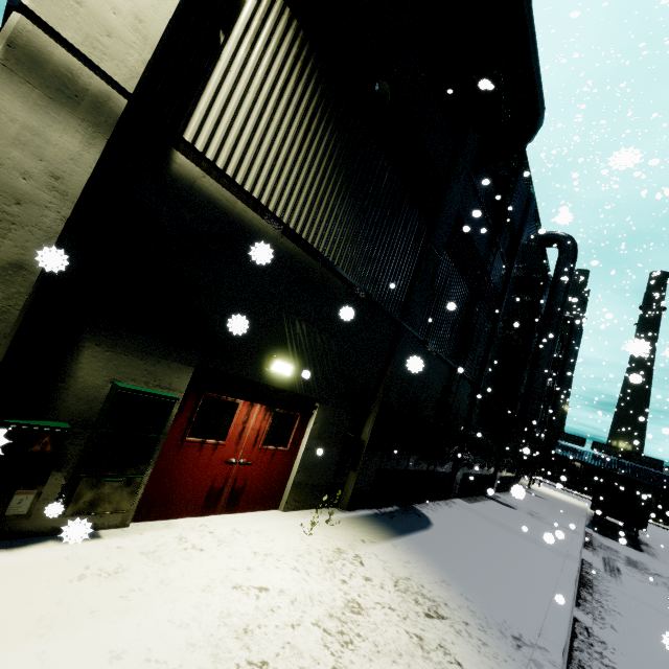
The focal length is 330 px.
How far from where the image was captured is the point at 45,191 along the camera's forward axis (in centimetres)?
324

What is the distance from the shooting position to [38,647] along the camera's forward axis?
8.66ft

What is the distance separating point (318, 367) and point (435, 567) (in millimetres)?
4672

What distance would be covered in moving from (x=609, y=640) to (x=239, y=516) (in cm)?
802

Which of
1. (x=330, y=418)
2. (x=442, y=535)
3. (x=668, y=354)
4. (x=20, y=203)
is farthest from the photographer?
(x=442, y=535)

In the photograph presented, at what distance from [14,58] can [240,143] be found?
245 cm

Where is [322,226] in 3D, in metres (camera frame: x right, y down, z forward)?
(-0.23, -2.06, 6.38)

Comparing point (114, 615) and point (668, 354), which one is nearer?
point (114, 615)

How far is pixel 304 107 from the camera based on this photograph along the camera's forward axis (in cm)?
563

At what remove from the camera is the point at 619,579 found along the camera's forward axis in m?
11.8

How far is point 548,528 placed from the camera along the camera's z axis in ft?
50.0

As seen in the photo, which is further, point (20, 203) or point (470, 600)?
point (470, 600)

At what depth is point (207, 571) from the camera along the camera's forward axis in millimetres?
4211

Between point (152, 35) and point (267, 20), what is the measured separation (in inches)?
80.3

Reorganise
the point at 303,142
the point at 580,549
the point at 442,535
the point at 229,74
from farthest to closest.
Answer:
the point at 580,549 → the point at 442,535 → the point at 303,142 → the point at 229,74

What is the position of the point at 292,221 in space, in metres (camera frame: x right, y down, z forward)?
(-0.74, -1.97, 5.81)

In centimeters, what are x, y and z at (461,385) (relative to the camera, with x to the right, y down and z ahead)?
(518, 207, 1364)

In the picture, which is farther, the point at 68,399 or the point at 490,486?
the point at 490,486

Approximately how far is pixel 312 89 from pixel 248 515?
24.9 feet

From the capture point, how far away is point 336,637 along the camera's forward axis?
3883 mm

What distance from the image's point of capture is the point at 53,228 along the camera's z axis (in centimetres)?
333

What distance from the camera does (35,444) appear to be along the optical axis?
3494 millimetres

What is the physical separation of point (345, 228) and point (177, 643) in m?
6.52
